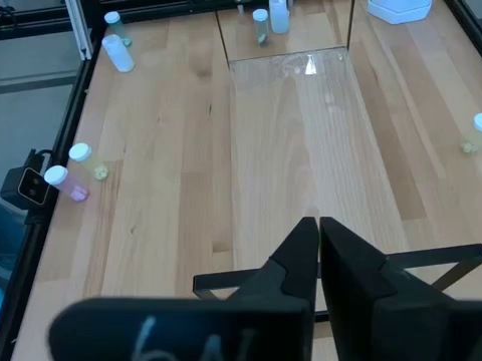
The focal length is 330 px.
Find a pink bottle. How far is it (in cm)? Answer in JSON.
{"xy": [58, 178], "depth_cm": 42.8}
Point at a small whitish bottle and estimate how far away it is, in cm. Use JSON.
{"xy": [80, 154], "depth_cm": 44.4}
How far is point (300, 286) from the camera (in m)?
0.063
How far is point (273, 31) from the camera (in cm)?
65.4
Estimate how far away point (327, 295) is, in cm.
9.5
